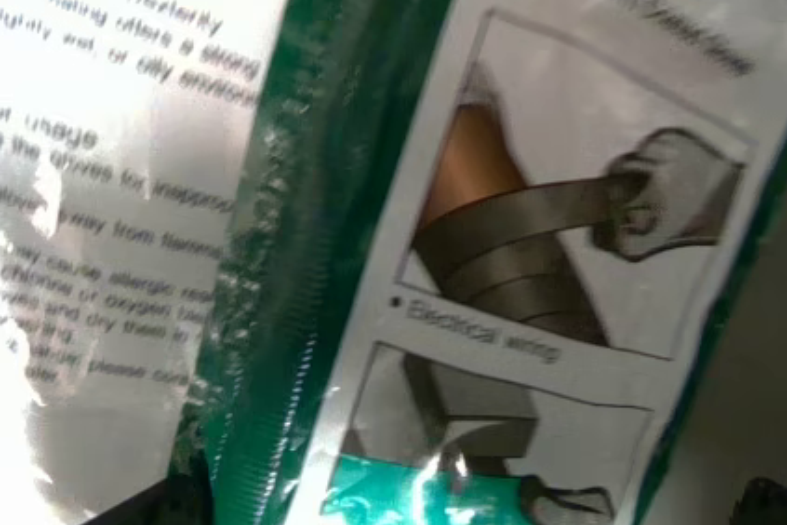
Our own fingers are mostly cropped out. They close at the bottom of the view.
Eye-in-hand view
### Work out whether, in its camera frame, the gripper shifts up or down to point straight at the teal packet at 410,228.
up

### Would the teal packet at 410,228 remain out ahead of the end effector after it moves 0.03 meters forward?
No

